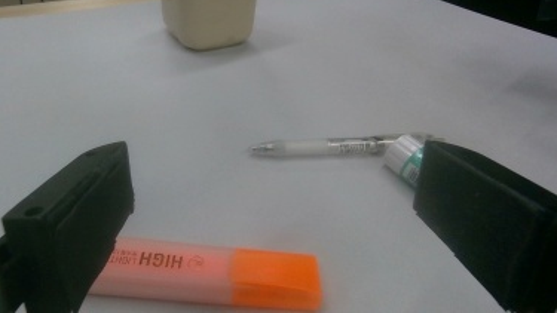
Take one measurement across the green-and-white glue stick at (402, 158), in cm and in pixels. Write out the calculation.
Real size ≈ 2.8 cm
Opposite edges: (398, 176), (408, 136)
Apparent size = √((408 - 398)² + (176 - 136)²) = 41 px
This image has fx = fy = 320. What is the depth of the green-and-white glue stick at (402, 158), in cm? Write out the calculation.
Depth = focal length · real size / apparent size = 320 · 2.8 / 41 = 21.9 cm
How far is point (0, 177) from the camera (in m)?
0.189
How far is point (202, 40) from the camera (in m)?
0.318
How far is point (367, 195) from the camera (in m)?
0.204
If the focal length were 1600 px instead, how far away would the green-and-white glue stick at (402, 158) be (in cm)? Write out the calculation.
Depth = focal length · real size / apparent size = 1600 · 2.8 / 41 = 109.3 cm
